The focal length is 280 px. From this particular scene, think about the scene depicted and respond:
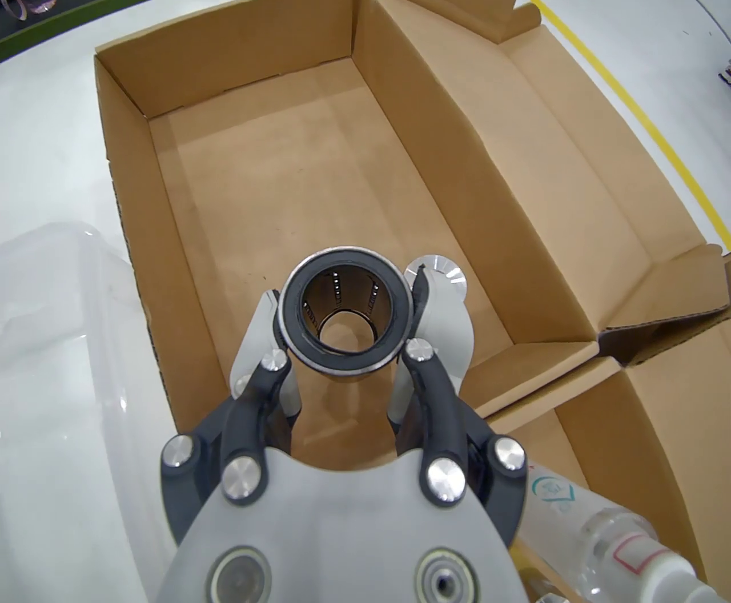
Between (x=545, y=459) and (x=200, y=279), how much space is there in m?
0.284

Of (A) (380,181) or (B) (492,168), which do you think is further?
(A) (380,181)

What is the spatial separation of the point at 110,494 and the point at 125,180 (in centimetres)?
20.8

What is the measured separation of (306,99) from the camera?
24.8 centimetres

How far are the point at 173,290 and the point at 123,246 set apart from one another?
0.091 meters

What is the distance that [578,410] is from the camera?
0.170 m

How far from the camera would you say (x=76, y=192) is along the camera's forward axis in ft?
0.738

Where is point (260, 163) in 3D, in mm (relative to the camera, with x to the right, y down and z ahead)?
(-79, -108, 230)

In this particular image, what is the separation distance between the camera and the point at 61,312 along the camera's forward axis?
16.7cm

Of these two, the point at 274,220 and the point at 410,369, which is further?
the point at 274,220

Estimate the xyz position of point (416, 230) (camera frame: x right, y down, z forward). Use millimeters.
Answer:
(50, -48, 220)

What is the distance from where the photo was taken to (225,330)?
19.6 cm

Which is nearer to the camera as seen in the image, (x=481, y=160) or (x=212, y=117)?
(x=481, y=160)

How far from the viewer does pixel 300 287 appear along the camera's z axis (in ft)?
0.356

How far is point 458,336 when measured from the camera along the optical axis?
96mm

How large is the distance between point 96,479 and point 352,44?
41.4 cm

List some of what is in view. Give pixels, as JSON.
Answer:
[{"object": "bearing", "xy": [345, 312]}]

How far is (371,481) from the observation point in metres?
0.057
